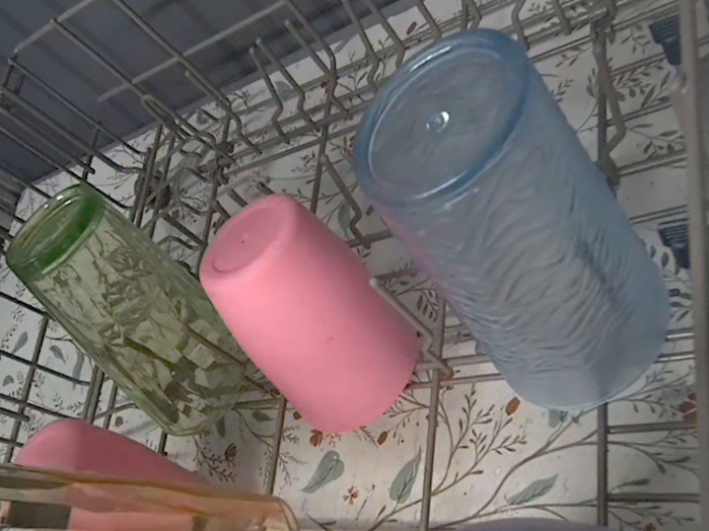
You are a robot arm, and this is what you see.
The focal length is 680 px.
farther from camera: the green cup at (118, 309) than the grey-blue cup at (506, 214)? Yes
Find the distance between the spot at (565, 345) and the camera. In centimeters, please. Approx. 26.1cm
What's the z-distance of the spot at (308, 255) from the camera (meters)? Approx. 0.317m
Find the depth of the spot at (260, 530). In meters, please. Approx. 0.257m
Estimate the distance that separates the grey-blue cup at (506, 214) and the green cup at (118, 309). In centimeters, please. Approx. 24.3cm
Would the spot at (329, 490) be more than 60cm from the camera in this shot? No
